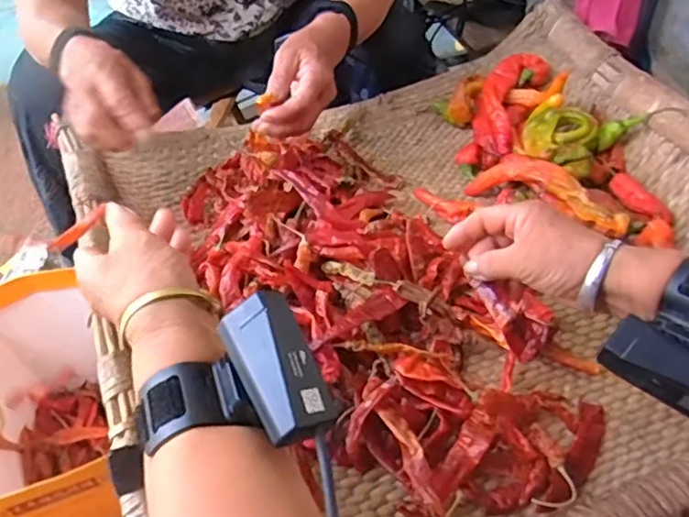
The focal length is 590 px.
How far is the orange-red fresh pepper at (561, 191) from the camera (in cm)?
57.8
